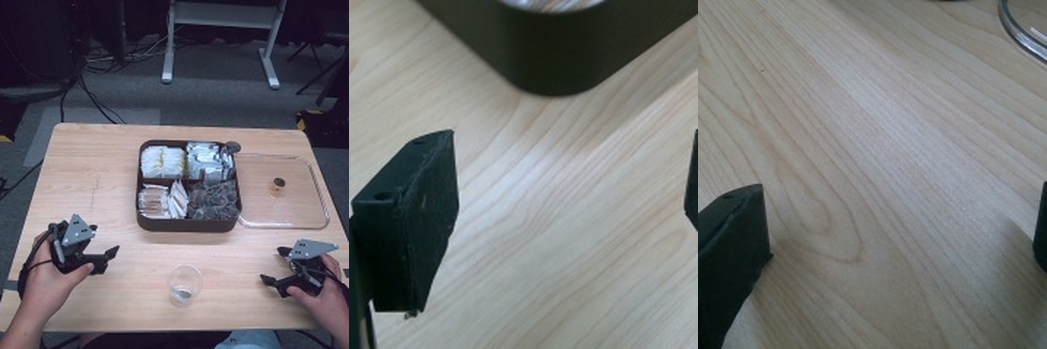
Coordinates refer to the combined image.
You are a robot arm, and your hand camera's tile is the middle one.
Tell me if the spot at <587, 280> is beyond 3 in from the camera. Return a boolean. true
What's the depth of the dark brown tray at pixel <571, 46> in this frame? Tell me briefly. Estimated at 8.0 in.
How far into the scene is the spot at <550, 340>, counting from the camera? Tell me briefly. The depth is 6.6 in.
Quick one: depth of the spot at <604, 41>? Tell me briefly. Somewhere near 8.3 in.
In this picture, how far from the camera is the spot at <379, 252>? Tell me briefly. The depth is 3.0 in.
What distance separates the spot at <388, 33> from the camera? Tell me briefly. I'd estimate 10.9 in.
